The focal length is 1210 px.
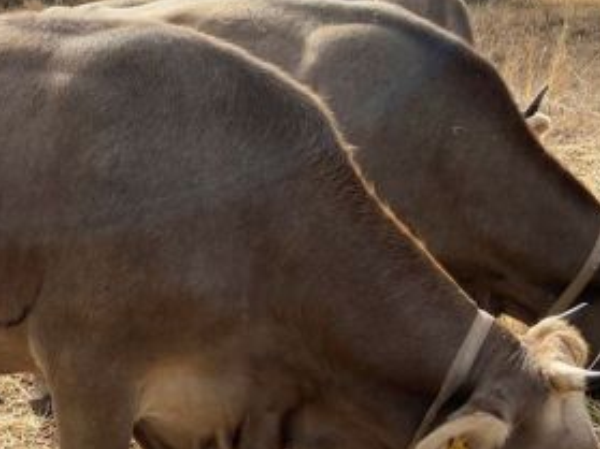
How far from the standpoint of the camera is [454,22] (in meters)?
8.70

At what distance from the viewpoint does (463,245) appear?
17.6 feet

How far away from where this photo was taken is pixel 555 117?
1343 cm

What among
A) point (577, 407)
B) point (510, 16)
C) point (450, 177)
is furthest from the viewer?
point (510, 16)

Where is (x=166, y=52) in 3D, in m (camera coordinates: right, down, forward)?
(-0.40, -0.52, 3.63)

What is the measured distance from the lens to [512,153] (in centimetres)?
531

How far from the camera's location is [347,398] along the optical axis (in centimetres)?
348

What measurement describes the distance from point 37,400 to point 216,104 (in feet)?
10.1

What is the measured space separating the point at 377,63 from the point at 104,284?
2.43m

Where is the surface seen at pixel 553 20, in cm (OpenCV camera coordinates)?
(411, -333, 2038)

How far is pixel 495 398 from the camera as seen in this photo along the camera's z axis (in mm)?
3252

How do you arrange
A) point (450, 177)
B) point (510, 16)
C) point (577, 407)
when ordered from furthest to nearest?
point (510, 16), point (450, 177), point (577, 407)

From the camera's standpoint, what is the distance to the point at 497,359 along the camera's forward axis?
3341mm

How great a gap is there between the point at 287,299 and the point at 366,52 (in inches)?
92.7

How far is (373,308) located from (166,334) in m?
0.58

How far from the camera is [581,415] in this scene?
3.35m

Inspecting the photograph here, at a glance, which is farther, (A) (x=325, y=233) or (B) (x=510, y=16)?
(B) (x=510, y=16)

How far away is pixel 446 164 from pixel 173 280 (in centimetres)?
221

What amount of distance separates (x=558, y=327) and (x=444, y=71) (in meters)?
1.99

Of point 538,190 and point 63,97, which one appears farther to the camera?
point 538,190

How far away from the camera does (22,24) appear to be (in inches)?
152

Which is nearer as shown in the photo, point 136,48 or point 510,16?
point 136,48

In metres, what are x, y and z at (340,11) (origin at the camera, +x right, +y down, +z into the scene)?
(0.19, -1.00, 5.79)
